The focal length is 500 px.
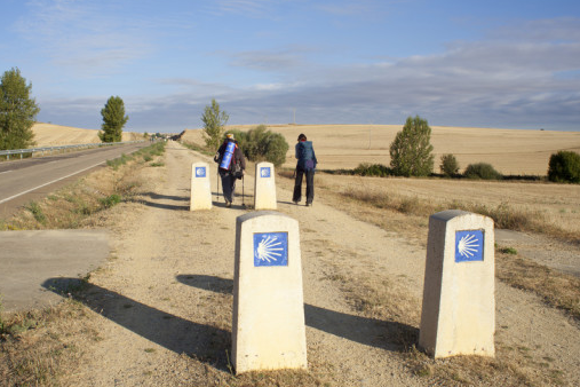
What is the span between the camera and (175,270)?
23.3ft

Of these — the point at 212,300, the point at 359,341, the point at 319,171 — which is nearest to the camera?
the point at 359,341

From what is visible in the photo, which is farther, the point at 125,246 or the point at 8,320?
the point at 125,246

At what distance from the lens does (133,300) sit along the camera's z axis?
5777mm

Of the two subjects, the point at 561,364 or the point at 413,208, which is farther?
the point at 413,208

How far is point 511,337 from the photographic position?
5148 millimetres

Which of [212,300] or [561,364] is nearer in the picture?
[561,364]

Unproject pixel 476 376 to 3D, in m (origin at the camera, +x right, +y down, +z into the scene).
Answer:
(1.56, 1.53, 4.19)

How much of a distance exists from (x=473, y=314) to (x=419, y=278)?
108 inches

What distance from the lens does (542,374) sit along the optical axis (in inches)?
168

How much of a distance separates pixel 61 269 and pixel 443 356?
5.08 m

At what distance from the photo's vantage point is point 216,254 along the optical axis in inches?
321

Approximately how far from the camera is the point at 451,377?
4.15 metres

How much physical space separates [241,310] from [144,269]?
3.59 m

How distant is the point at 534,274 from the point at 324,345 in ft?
14.6

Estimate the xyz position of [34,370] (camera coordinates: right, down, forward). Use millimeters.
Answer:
(-2027, 1405, 3823)

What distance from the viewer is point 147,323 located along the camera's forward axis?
509cm

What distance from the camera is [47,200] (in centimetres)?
1405

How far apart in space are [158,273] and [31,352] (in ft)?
9.38

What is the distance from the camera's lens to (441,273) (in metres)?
4.42

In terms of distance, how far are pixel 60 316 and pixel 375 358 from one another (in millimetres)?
3186

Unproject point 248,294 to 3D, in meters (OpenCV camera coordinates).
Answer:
(-0.33, 0.82, 3.99)

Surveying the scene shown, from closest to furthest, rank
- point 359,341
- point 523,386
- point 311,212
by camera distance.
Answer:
point 523,386, point 359,341, point 311,212
